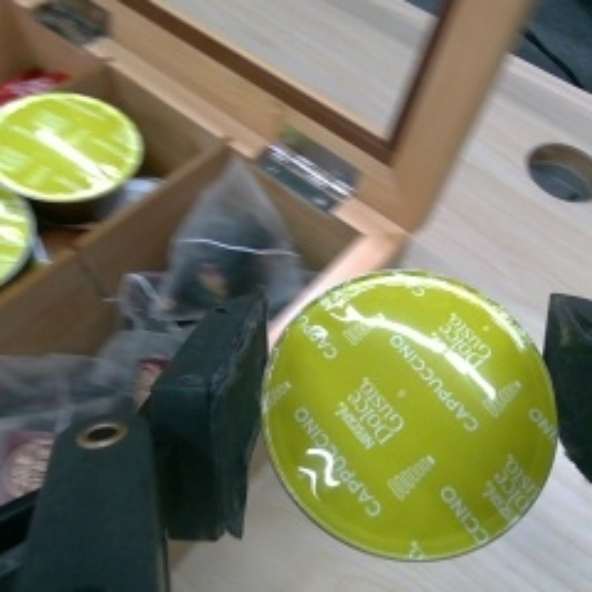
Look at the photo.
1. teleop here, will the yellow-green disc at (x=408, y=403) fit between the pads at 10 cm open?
Yep
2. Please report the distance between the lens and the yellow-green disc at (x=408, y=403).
About 8.3 cm
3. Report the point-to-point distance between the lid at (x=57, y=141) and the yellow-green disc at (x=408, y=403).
About 18.0 cm
